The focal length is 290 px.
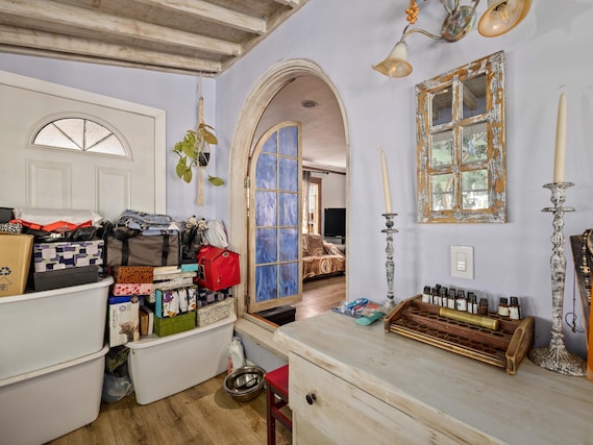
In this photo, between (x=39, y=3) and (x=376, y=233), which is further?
(x=39, y=3)

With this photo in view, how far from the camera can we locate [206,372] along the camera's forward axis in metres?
2.15

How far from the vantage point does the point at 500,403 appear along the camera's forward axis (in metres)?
0.63

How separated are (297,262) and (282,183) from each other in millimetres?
885

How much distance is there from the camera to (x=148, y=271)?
1.88m

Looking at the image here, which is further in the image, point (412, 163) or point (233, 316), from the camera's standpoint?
point (233, 316)

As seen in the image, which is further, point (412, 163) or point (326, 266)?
point (326, 266)

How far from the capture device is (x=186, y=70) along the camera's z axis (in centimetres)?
252

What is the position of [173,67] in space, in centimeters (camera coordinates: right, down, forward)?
(-102, -129, 240)

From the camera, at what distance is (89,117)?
7.02 ft

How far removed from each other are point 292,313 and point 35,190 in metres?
2.21

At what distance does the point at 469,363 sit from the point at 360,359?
298 millimetres

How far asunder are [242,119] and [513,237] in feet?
6.50

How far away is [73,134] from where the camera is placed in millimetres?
2090

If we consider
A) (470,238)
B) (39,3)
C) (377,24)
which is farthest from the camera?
(39,3)

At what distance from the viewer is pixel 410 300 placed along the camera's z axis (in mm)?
1086

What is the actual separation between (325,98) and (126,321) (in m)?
2.87

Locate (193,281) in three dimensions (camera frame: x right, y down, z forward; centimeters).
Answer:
(-76, 44, 215)

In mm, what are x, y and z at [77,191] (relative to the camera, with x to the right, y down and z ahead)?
(-1566, -224, 2088)

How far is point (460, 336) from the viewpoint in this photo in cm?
91

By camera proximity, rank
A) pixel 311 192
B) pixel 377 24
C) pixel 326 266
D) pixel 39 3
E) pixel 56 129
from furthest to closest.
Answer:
1. pixel 311 192
2. pixel 326 266
3. pixel 56 129
4. pixel 39 3
5. pixel 377 24

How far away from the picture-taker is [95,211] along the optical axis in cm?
215

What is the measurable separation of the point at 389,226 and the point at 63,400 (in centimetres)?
203
